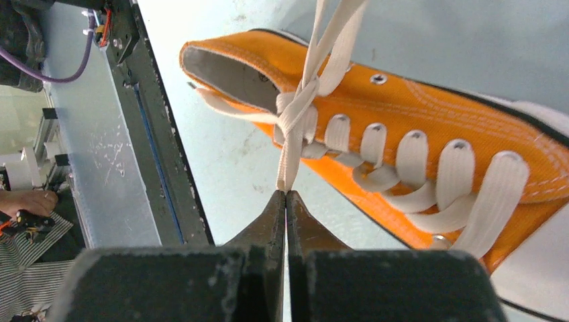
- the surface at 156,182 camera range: 15.6 inches
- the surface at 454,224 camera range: 4.5 inches
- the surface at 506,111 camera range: 4.5 inches
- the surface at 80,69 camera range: 17.6 inches
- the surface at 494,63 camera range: 5.5 inches
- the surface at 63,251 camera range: 32.3 inches
